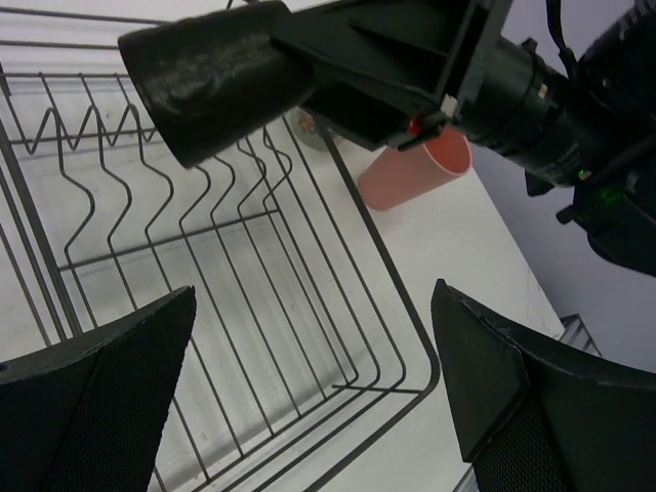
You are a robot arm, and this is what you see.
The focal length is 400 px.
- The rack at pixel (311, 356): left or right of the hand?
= left
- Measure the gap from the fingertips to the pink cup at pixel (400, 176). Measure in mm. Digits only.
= 354
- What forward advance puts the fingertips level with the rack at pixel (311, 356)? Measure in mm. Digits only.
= 110
